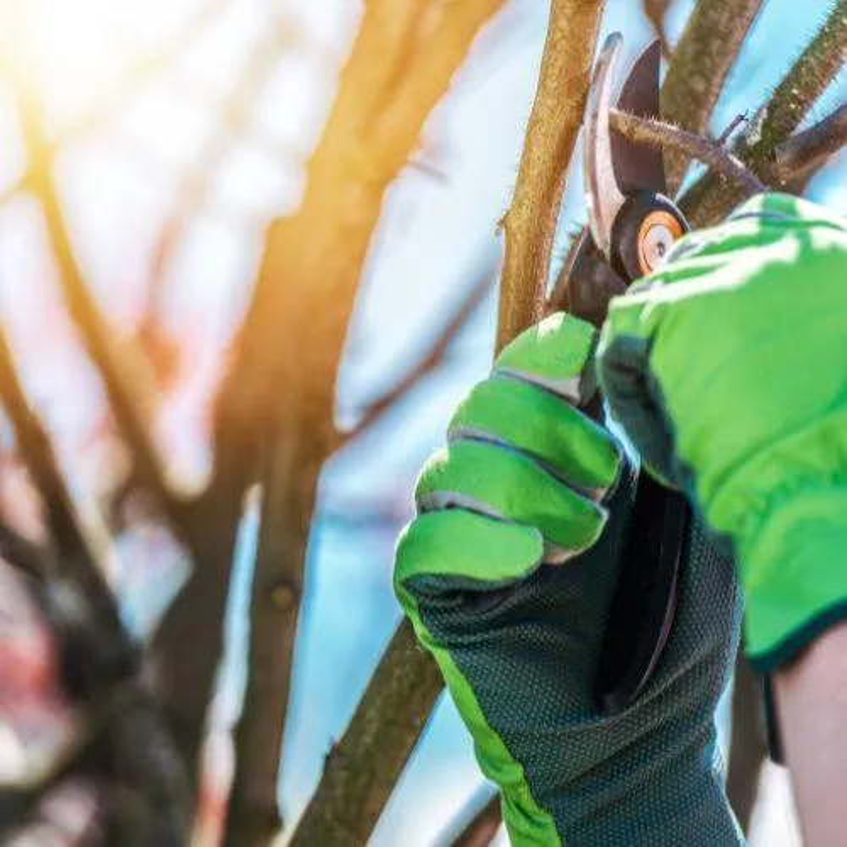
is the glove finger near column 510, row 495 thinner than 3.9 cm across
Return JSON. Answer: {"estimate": true}
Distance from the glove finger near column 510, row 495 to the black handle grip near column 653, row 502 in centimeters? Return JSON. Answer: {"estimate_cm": 6}
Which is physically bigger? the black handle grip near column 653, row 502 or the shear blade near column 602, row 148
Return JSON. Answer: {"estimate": "black handle grip"}
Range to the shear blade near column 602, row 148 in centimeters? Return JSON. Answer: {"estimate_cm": 54}
